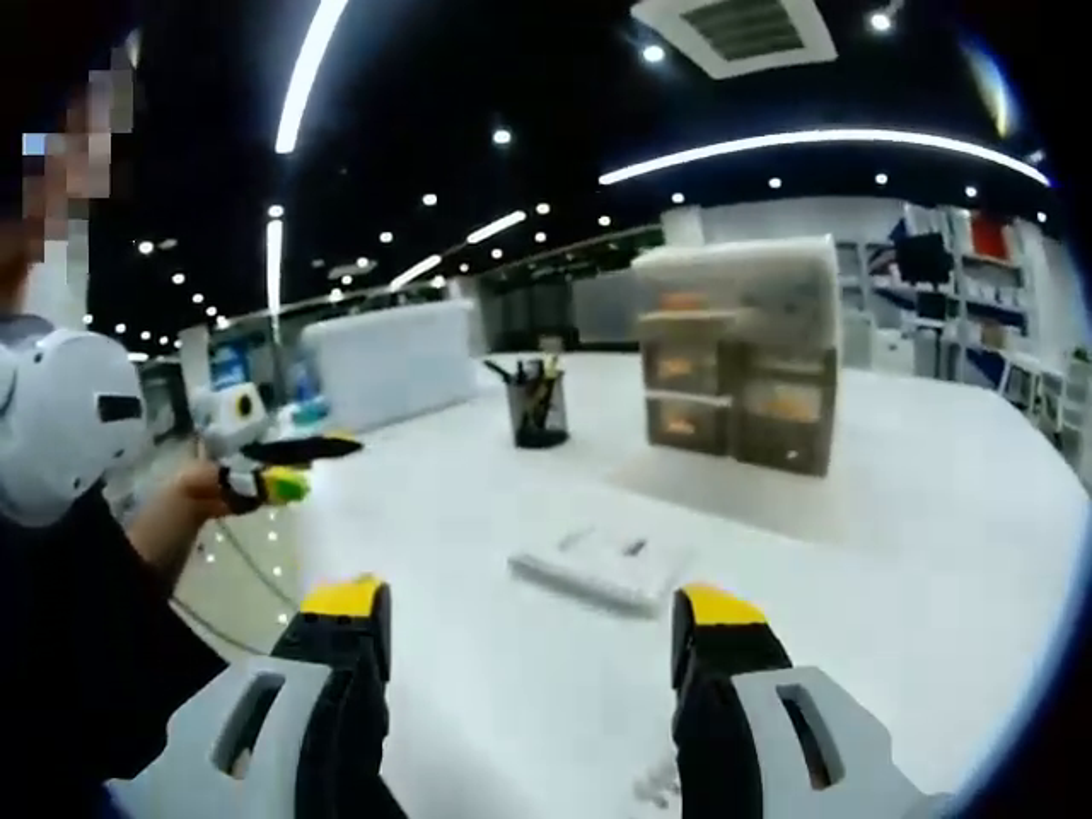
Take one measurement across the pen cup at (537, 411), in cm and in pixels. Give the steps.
Actual size: about 7.3 cm
Edge pixels: (510, 414), (563, 409)
Apparent size = sqrt((563 - 510)^2 + (414 - 409)^2) = 53 px
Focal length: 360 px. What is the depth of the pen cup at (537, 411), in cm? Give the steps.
Depth = focal length * actual size / apparent size = 360 * 7.3 / 53 = 49.6 cm
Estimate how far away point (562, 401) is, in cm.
49.9
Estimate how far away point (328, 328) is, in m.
0.616
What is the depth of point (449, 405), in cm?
85.5
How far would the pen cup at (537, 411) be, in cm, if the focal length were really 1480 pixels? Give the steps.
Depth = focal length * actual size / apparent size = 1480 * 7.3 / 53 = 203.8 cm
